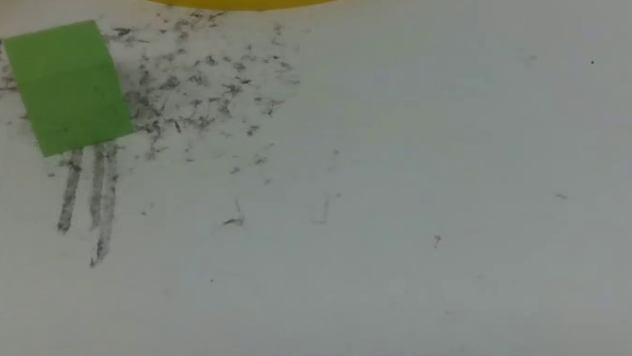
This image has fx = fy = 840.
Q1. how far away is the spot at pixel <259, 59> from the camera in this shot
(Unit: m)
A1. 0.381

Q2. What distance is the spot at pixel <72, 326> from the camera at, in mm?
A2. 274

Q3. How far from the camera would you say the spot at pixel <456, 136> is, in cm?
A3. 33.6

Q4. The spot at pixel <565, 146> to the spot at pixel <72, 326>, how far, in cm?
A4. 19.3

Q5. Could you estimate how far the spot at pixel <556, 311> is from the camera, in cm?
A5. 26.6

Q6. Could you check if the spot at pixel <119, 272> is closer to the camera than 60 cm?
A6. Yes.

